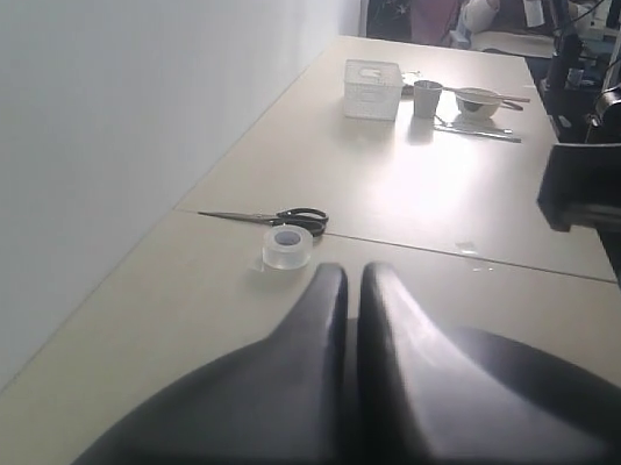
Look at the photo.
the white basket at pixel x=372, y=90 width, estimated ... 0.12 metres
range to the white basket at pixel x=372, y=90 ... 1.25 metres
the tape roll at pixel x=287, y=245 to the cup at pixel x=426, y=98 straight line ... 0.63 metres
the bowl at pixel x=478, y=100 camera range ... 1.31 metres
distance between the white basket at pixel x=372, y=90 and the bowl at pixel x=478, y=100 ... 0.25 metres
